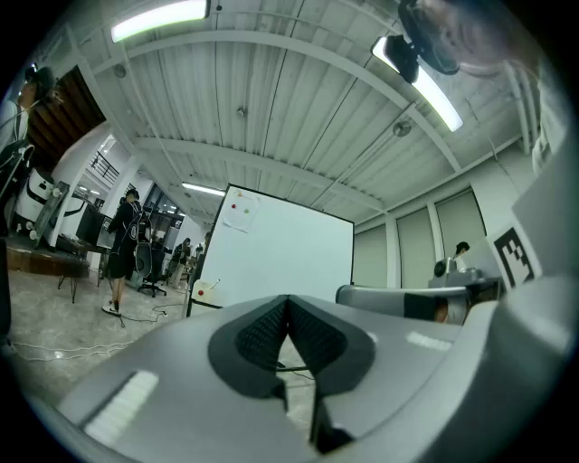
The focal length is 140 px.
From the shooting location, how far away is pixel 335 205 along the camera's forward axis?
295.6cm

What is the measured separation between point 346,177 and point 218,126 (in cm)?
215.0

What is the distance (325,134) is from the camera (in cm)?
149.5

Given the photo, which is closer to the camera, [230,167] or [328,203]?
[230,167]

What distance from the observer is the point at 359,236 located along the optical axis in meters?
3.231

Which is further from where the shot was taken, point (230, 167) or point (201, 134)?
point (230, 167)

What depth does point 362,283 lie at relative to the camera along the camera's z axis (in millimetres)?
2818

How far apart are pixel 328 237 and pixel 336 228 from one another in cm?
12.5

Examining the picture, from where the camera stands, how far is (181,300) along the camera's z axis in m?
2.347

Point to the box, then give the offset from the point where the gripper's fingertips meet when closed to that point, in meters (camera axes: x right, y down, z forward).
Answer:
(206, 290), offset (-0.468, 0.282, 0.549)

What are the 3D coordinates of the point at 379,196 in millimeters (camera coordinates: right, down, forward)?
(1799, -684, 2395)

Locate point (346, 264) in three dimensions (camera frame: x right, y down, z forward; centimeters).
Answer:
(47.4, 28.2, 107.5)

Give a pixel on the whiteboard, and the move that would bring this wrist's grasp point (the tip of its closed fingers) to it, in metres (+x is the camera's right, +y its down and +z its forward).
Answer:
(280, 254), offset (-0.072, 0.111, 0.820)

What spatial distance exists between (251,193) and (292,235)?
0.434 m

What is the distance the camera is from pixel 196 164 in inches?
90.64

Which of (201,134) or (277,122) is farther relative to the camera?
(201,134)

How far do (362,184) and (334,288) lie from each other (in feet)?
6.651

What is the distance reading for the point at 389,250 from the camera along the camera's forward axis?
2.343 meters

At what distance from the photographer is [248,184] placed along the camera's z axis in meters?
2.774
